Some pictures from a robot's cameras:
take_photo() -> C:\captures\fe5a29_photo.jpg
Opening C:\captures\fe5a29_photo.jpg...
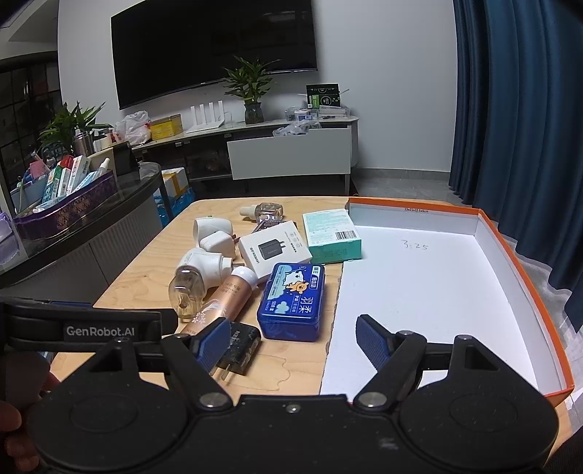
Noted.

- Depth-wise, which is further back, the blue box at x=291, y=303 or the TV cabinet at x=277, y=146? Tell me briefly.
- the TV cabinet
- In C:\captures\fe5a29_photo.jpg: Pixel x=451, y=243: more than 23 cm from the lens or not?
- yes
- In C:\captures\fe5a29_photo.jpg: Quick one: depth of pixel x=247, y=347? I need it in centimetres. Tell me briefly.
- Approximately 22.9 cm.
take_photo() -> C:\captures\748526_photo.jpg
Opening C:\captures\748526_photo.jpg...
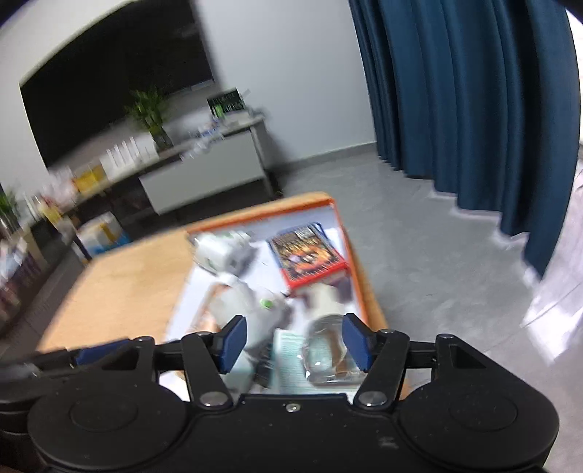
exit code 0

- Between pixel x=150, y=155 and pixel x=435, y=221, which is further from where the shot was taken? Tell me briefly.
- My answer is pixel x=150, y=155.
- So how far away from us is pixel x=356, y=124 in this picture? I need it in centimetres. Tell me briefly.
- Maybe 158.3 cm.
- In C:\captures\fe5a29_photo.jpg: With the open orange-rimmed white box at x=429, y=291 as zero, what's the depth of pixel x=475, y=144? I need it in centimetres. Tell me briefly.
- It's 87.6 cm deeper.
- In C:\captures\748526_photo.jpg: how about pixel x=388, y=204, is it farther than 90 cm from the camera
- yes
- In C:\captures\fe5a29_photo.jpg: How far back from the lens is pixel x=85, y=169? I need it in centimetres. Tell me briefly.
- Roughly 54.5 cm from the viewpoint.
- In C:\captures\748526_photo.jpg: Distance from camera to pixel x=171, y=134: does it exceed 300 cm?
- no
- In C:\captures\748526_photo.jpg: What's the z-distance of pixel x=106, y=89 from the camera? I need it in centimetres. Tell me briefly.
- Estimated at 112.0 cm.
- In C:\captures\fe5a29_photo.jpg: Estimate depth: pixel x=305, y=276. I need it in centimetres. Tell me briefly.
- Somewhere near 27.8 cm.
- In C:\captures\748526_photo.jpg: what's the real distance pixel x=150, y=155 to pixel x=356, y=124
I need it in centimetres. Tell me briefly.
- Approximately 130.7 cm.
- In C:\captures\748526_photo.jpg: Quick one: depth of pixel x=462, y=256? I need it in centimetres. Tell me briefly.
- I'd say 78.8 cm.
